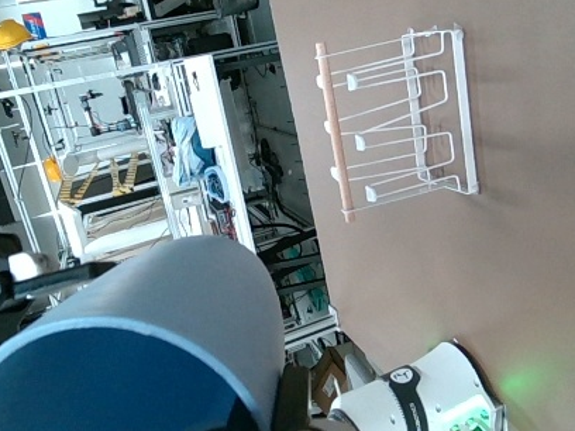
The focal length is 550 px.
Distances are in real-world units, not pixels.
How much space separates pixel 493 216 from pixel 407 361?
0.55 metres

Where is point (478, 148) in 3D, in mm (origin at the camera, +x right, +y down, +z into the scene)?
(266, -93, 743)

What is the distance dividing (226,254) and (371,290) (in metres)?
1.15

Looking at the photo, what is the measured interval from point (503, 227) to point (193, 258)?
0.66m

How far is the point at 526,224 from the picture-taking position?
0.69 m

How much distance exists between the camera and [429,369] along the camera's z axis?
95.4cm

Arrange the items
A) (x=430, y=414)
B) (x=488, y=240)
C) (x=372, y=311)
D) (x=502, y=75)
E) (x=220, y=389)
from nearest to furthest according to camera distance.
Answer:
(x=220, y=389) < (x=502, y=75) < (x=488, y=240) < (x=430, y=414) < (x=372, y=311)

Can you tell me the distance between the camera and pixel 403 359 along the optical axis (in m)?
1.23

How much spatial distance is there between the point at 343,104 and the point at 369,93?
0.15 meters

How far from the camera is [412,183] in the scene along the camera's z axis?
0.95 metres

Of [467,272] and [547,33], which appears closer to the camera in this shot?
[547,33]

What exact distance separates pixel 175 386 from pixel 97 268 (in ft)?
0.25

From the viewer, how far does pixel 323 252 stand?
158.0 cm

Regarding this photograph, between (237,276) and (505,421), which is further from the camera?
(505,421)

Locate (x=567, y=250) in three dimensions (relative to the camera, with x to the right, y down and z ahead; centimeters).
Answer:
(33.3, 4.1, 63.4)

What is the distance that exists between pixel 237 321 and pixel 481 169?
2.213 ft

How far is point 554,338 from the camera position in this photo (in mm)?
705

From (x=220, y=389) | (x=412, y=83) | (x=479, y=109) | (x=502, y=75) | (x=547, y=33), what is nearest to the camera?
(x=220, y=389)

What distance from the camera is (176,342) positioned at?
4.82 inches

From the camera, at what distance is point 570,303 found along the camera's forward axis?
65.6 centimetres

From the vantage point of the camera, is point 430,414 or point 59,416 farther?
point 430,414

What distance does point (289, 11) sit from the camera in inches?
50.57

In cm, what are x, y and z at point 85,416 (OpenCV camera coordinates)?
(-6.1, 6.1, 17.1)
